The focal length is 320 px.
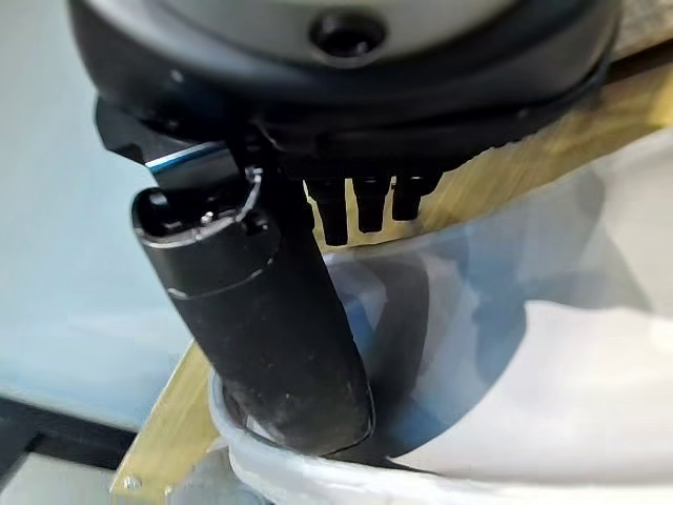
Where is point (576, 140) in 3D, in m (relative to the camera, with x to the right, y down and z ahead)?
(0.093, -0.047, 0.121)

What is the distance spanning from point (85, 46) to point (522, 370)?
134 millimetres

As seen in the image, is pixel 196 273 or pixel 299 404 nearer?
pixel 196 273

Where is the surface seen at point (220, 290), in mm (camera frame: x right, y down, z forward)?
(-23, 6, 64)

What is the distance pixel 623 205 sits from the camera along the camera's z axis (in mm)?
109

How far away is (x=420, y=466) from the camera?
10.3 cm

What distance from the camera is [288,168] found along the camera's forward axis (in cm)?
6.4

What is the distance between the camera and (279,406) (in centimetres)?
9.1

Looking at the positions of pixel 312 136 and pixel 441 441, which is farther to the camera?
pixel 441 441

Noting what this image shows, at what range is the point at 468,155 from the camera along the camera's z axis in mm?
61

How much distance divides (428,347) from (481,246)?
0.048 m

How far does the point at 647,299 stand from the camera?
0.099 meters

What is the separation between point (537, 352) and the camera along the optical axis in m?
0.108

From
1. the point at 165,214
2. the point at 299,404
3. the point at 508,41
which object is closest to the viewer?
the point at 508,41

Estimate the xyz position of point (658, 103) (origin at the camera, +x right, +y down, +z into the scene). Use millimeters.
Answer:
(107, -53, 102)

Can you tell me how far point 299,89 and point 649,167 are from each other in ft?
0.402

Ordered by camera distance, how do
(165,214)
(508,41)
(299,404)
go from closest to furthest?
(508,41), (165,214), (299,404)

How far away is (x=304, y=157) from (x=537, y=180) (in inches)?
4.55

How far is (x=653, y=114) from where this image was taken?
0.103 meters

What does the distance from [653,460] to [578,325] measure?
0.156 feet

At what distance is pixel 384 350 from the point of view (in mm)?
145

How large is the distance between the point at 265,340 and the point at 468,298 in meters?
0.090

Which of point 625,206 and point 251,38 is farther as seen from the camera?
point 625,206
